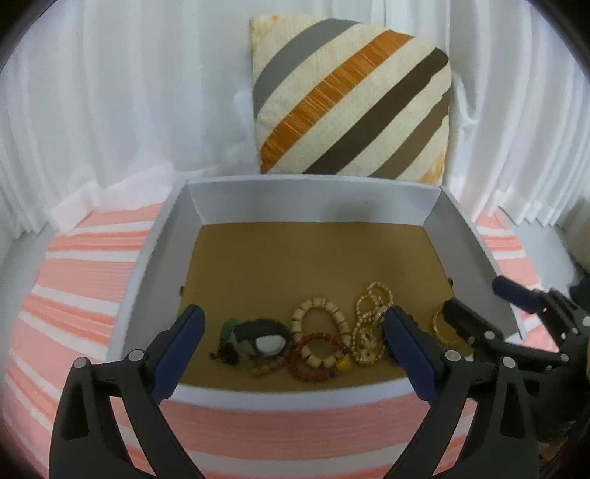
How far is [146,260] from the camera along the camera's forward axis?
0.730 feet

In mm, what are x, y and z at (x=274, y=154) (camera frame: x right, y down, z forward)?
(-29, -143, 344)

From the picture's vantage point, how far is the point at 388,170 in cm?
34.5

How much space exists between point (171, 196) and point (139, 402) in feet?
1.039

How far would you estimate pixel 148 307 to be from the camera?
21.2 cm

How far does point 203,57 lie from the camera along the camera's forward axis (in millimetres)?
241

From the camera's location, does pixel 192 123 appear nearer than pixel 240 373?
No

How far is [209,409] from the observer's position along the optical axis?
201 millimetres

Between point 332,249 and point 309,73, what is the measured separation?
0.284 m

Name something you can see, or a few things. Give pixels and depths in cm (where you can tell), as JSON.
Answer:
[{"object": "red bead bracelet", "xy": [317, 356]}, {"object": "grey-walled box", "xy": [313, 199], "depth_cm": 37.3}, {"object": "striped cushion", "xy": [350, 103], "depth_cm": 28.9}, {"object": "cream bead bracelet", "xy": [321, 324]}, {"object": "black watch", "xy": [262, 335]}]

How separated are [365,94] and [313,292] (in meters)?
0.310

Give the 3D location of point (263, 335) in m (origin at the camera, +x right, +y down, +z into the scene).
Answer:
(-0.029, 0.092, 0.215)

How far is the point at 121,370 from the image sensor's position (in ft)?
0.176

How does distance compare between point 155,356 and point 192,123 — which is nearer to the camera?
point 155,356

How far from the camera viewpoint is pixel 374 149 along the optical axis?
325mm

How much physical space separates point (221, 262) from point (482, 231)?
59.4cm

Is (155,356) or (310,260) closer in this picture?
(155,356)

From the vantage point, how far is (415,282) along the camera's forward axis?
0.329 meters
